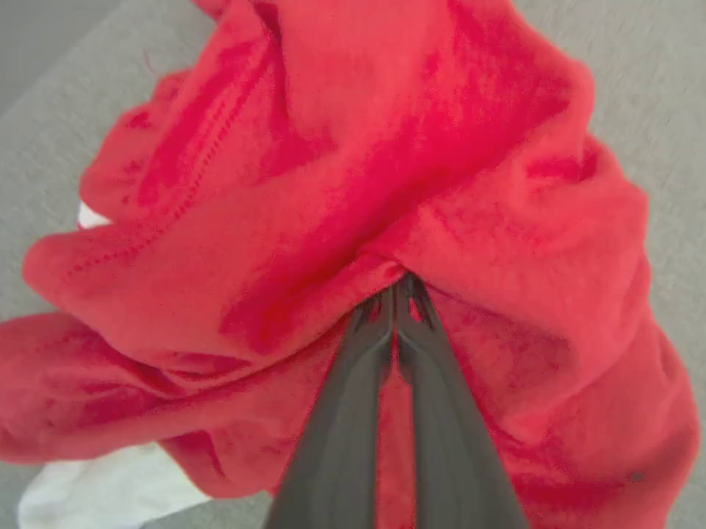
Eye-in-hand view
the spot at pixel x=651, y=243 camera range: 168 mm
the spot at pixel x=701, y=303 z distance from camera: 164 mm
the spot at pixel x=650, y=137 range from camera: 183 mm
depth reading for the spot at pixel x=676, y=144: 184 mm
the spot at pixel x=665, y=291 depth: 164 mm
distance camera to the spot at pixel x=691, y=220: 173 mm
